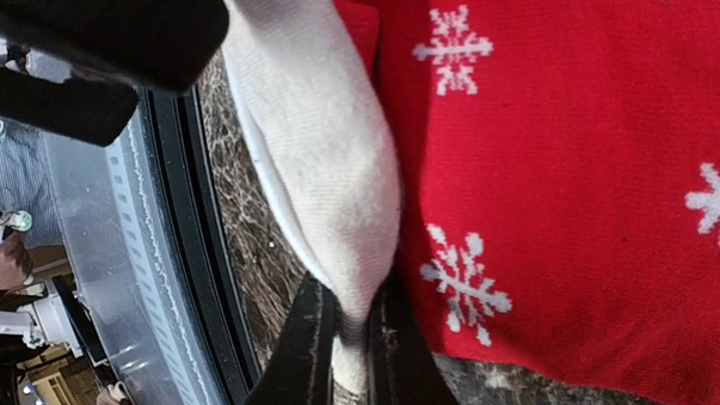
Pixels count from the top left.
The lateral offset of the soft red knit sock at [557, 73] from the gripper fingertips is 2.8cm right.
